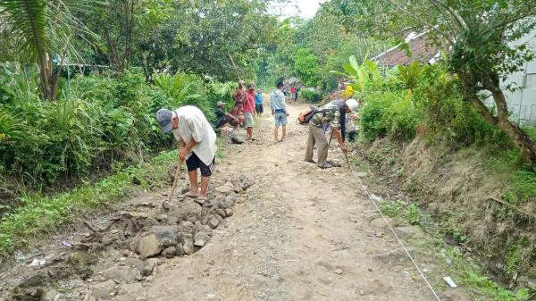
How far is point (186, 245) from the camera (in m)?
4.64
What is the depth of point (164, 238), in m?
4.64
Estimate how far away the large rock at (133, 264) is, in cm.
423.4
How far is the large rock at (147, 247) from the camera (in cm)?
448.8
